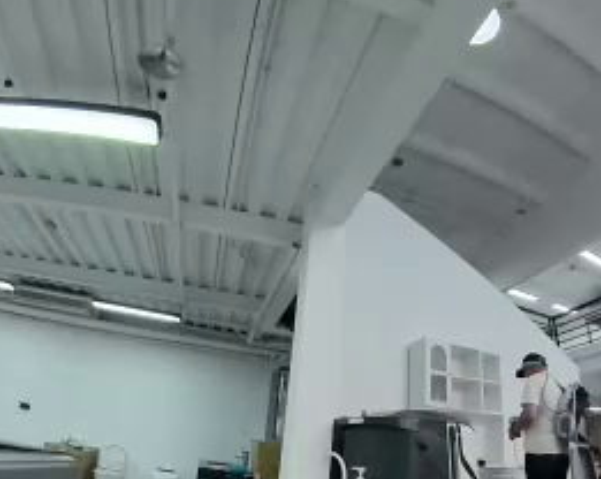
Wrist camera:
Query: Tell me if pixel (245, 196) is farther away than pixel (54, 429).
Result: no
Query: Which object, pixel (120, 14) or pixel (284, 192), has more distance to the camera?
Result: pixel (284, 192)
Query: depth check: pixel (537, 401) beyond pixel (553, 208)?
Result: no
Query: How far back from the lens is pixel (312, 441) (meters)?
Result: 1.72 m
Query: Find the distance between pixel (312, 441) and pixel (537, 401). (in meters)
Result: 1.71 m
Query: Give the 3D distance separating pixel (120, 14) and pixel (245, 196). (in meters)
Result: 1.48 m
